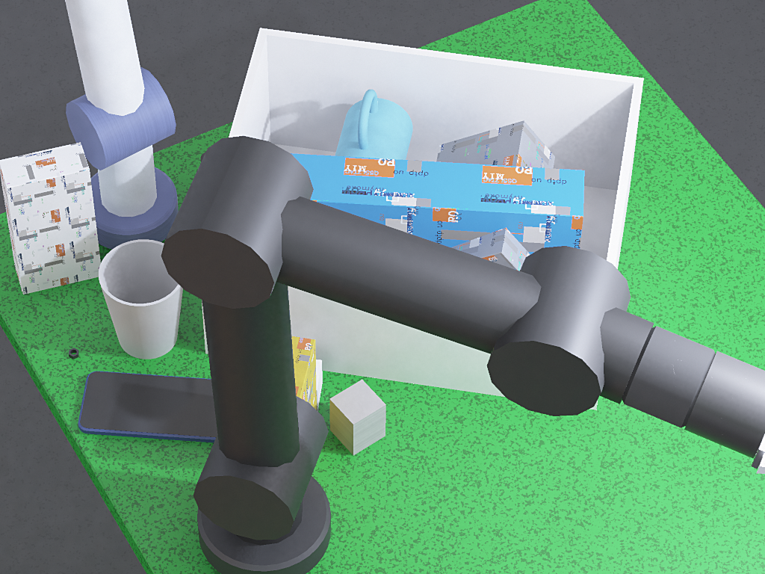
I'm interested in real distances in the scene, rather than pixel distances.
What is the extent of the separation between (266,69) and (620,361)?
725mm

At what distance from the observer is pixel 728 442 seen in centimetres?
213.1

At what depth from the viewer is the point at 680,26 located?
3892 mm

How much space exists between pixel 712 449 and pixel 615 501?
117 millimetres

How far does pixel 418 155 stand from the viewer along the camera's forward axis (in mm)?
2785

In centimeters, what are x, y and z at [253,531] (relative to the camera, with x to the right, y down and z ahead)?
(-11.9, 22.6, 240.0)

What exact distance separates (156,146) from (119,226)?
3.438 ft

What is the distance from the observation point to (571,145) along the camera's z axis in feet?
8.960

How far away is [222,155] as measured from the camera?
2.134 meters

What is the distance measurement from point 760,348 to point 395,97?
0.461 meters

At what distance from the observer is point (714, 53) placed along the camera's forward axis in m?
3.858

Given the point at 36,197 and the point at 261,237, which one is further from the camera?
the point at 36,197

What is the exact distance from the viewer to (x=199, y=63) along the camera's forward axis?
3.835m

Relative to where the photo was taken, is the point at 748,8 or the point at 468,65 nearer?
the point at 468,65

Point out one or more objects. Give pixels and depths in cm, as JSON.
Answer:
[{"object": "block", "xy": [357, 417], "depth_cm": 252.1}, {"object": "box", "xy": [51, 217], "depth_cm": 260.3}]

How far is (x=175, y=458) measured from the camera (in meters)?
2.552

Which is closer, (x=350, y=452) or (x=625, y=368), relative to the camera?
(x=625, y=368)

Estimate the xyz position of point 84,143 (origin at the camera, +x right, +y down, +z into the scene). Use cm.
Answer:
(-30.3, -14.6, 262.7)
